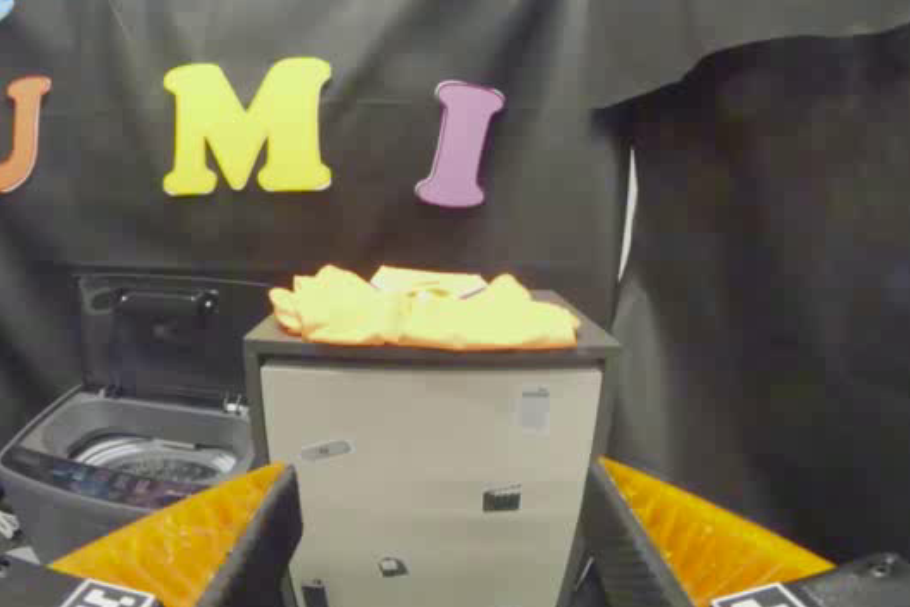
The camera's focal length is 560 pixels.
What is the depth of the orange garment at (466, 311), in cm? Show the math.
True span ~ 32.9 cm
Edge pixels: (272, 301), (577, 318)
Apparent span = sqrt((577 - 272)**2 + (318 - 301)**2) = 305 px
Distance = focal length * true span / apparent span = 560 * 32.9 / 305 = 60.4 cm
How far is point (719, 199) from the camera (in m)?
0.81
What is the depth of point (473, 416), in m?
0.57
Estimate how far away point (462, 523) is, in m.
0.61
